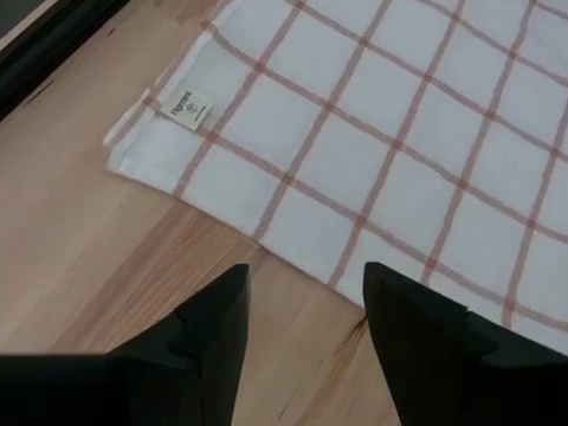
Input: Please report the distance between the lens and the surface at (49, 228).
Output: roughly 238mm
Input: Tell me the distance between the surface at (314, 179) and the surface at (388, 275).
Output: roughly 175mm
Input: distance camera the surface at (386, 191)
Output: roughly 273mm
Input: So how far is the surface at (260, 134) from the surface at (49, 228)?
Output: roughly 152mm
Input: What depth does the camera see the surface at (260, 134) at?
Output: roughly 272mm
